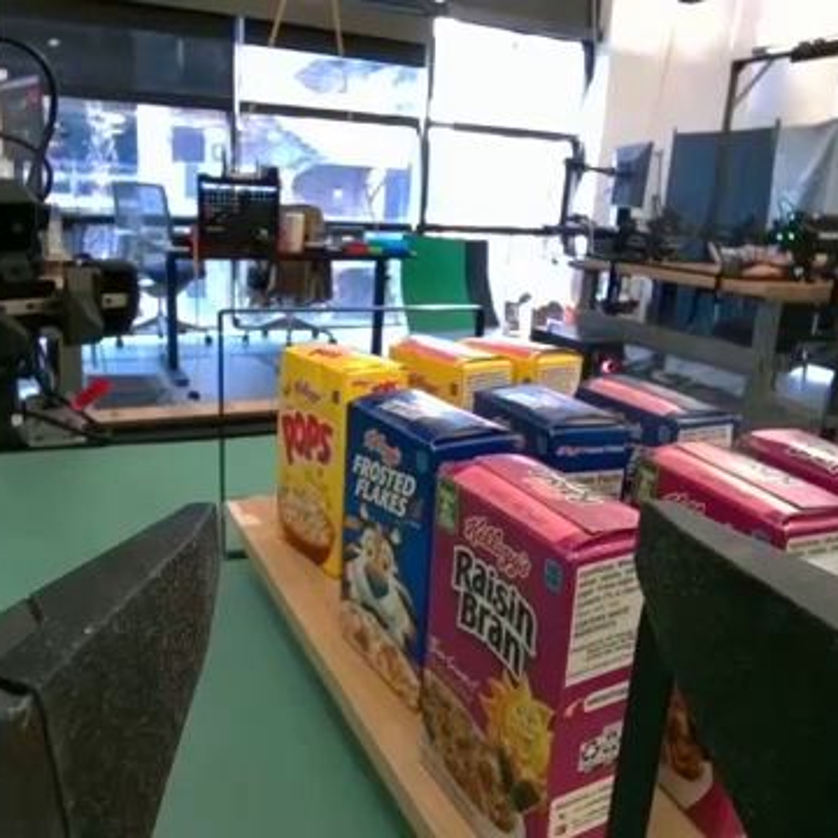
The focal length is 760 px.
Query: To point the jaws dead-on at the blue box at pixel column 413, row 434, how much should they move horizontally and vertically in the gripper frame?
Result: 0.2 inches to the right, then 2.4 inches down
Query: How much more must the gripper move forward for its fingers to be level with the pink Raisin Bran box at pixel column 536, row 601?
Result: 3.9 inches
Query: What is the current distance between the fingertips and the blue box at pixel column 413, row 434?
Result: 8.2 inches
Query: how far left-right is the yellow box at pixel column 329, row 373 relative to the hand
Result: 1.5 inches to the left
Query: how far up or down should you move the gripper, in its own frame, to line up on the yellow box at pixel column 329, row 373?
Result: 2.7 inches down
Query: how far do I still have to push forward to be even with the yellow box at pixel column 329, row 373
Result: 12.3 inches
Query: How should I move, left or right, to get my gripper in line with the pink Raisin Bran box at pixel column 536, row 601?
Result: right
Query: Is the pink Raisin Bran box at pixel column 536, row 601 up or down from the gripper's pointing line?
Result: down
